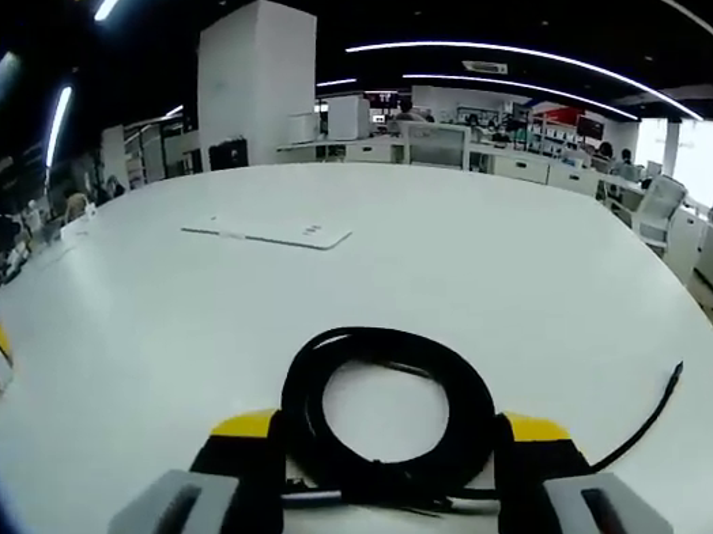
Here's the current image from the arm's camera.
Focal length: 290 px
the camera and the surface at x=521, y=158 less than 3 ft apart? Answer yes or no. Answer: No.
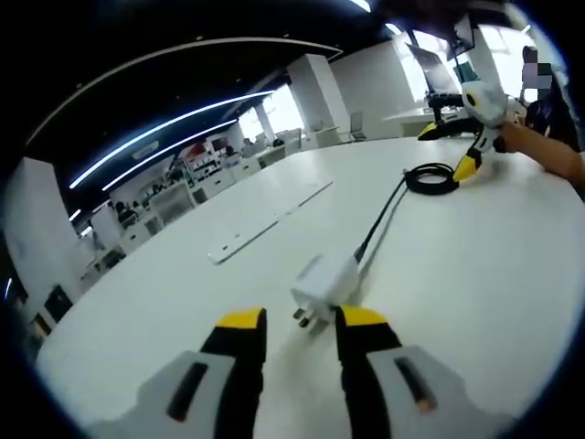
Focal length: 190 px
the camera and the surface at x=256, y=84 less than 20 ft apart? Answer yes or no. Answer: Yes.
